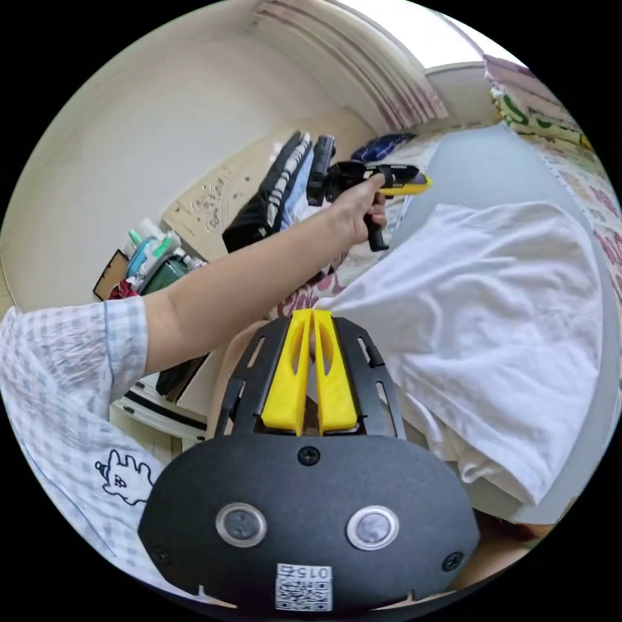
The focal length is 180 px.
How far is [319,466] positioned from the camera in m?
0.04

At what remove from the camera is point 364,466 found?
0.04 m

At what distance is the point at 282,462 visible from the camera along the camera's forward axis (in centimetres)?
4.2

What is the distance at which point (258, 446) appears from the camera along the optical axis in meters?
0.05

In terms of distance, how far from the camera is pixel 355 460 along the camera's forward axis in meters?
0.04

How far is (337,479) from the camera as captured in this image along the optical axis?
38 millimetres
